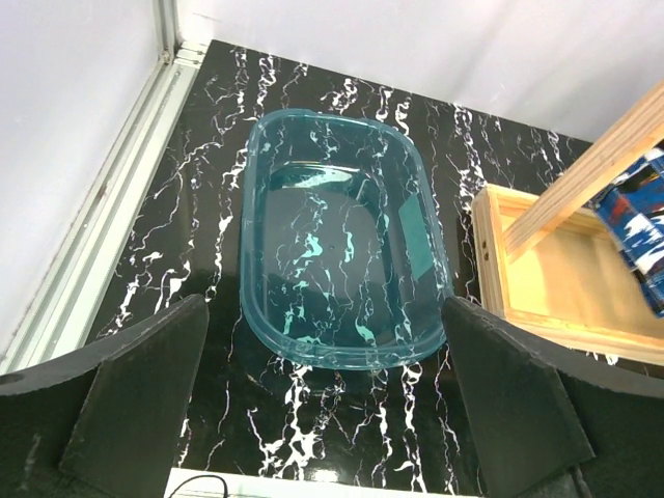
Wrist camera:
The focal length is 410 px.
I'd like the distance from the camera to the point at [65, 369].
Roughly 7.8 centimetres
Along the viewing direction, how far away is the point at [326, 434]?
Roughly 45.1 centimetres
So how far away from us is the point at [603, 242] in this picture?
Roughly 71.6 centimetres
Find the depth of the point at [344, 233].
Roughly 59.7 centimetres
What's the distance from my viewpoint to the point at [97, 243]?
Roughly 50.7 centimetres
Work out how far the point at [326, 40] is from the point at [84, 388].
Roughly 78.9 centimetres
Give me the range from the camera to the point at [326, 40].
Roughly 74.3 centimetres
